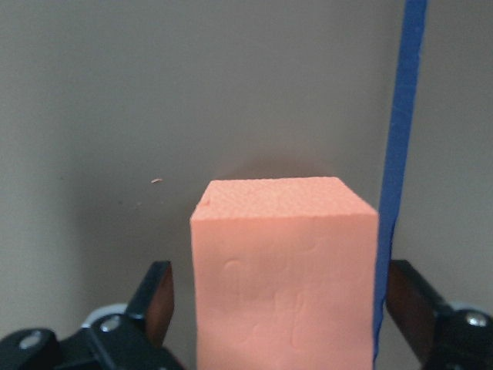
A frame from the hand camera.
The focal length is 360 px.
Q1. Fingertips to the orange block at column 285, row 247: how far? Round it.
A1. The orange block at column 285, row 247 is 5 centimetres away.

